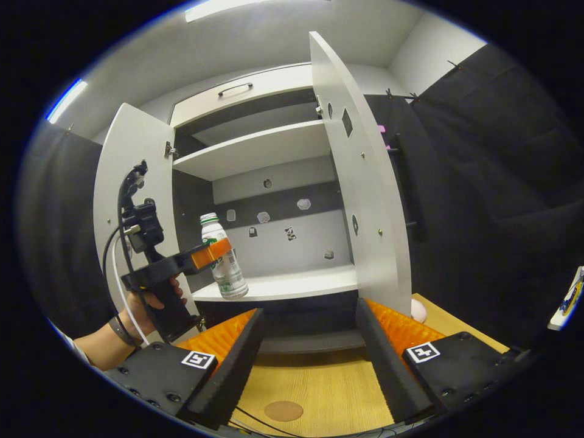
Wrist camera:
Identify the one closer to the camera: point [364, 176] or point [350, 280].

Point [364, 176].

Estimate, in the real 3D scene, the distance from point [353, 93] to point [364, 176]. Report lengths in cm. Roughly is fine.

12 cm.

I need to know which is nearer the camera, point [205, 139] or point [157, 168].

Point [157, 168].

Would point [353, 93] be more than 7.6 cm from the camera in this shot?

Yes.

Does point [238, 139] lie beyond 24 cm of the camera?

Yes.

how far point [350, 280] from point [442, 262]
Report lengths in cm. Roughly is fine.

76 cm.

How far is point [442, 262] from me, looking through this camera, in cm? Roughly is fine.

80 cm.

